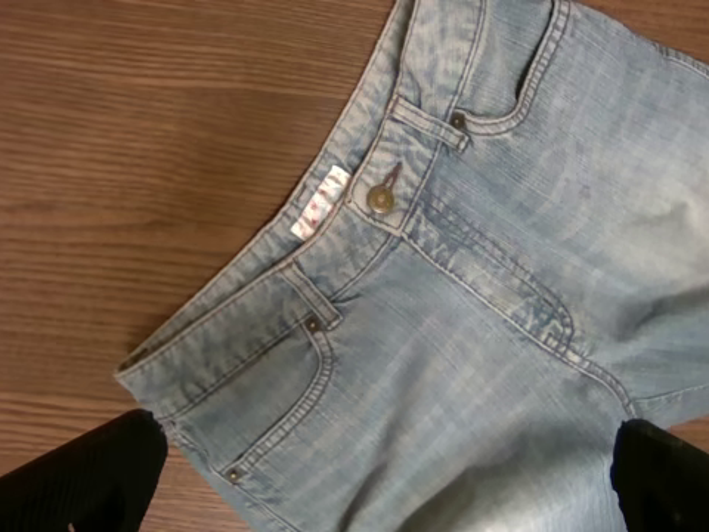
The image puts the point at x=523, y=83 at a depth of 30.6 cm.
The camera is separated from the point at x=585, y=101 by 30.8 cm.
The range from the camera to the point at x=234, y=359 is 32.1 cm.
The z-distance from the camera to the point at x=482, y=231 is 31.6 cm.
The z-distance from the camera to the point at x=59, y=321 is 31.5 cm.
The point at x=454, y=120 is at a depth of 30.7 cm.
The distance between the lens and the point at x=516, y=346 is 32.5 cm.
